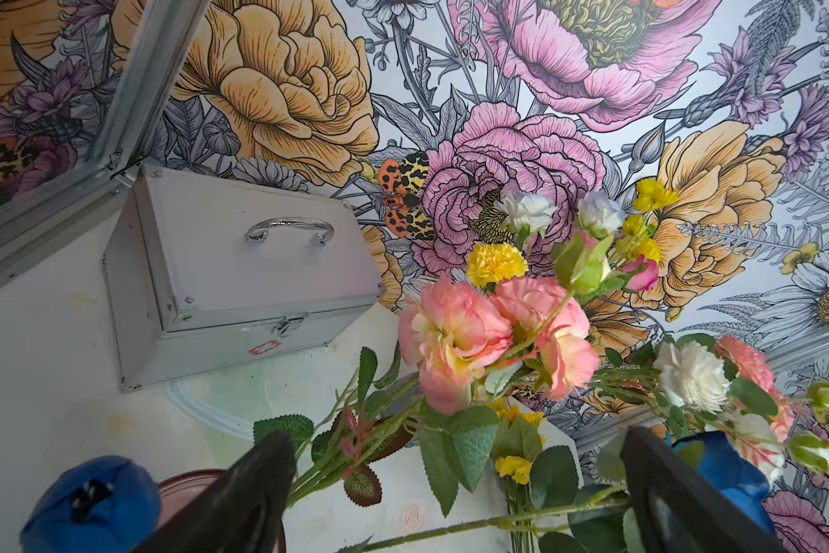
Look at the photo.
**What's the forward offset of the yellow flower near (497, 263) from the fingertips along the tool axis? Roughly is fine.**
approx. 11 inches

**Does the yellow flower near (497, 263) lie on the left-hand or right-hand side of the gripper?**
right

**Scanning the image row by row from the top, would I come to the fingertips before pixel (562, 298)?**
no

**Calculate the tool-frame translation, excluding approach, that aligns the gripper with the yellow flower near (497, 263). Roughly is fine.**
2 inches to the right and 4 inches down

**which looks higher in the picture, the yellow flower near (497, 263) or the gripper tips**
the yellow flower near (497, 263)

